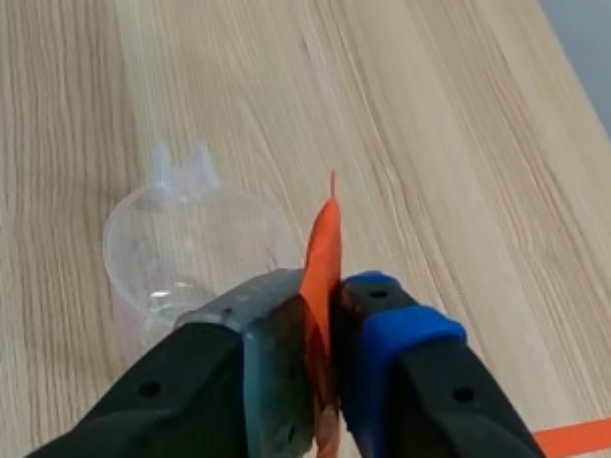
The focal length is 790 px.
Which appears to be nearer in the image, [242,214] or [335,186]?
[242,214]

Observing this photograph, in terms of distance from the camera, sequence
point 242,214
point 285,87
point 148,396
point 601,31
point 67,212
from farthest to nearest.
1. point 601,31
2. point 285,87
3. point 67,212
4. point 242,214
5. point 148,396

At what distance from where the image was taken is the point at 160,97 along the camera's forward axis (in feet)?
1.872

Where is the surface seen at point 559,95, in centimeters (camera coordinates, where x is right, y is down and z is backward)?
(22.4, -11.7, -68.2)

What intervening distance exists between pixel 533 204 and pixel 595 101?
470mm

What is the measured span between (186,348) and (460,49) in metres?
0.627

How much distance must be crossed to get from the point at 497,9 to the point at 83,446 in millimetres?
718

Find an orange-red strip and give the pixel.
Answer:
(321, 253)

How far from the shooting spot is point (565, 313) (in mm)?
548

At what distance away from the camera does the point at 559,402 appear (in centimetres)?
50.4

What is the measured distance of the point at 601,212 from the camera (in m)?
0.614

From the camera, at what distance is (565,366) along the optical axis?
1.714 ft

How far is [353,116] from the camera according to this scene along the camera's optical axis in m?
0.607

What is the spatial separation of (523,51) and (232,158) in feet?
1.011

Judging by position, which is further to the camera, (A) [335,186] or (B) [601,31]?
(B) [601,31]

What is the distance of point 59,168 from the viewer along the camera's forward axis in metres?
0.517

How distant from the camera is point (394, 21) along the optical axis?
68.3 cm

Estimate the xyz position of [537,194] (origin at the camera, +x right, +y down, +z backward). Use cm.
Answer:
(18.3, -2.7, -60.9)
